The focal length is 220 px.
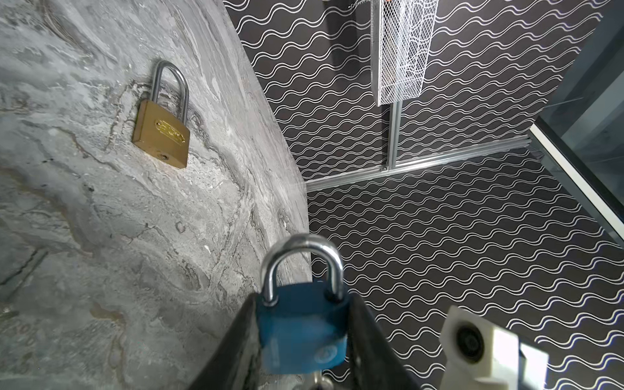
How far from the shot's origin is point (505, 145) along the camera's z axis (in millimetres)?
894

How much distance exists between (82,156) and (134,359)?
0.150 meters

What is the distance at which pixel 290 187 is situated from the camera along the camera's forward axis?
2.400ft

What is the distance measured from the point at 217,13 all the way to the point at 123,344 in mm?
498

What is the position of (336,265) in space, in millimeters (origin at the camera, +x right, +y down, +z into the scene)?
(12, 30, 83)

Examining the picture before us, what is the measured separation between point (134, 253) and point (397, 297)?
2.523 ft

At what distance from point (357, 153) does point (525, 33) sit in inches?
22.56

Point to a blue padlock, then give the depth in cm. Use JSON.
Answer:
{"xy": [301, 327], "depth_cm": 8.1}

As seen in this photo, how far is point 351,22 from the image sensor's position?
21.83 inches

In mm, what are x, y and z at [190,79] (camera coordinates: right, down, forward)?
(-160, -134, 303)

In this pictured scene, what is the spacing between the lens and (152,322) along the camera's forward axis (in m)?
0.189

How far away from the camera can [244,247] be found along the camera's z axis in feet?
1.197

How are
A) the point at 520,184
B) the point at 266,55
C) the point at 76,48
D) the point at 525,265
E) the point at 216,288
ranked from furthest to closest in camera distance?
the point at 520,184, the point at 525,265, the point at 266,55, the point at 216,288, the point at 76,48

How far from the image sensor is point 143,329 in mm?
180

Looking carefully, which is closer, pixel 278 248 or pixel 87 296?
pixel 278 248

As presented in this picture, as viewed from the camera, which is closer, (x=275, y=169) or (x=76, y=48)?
(x=76, y=48)

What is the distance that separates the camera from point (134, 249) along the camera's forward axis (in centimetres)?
18.4

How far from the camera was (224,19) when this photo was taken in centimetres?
45.1
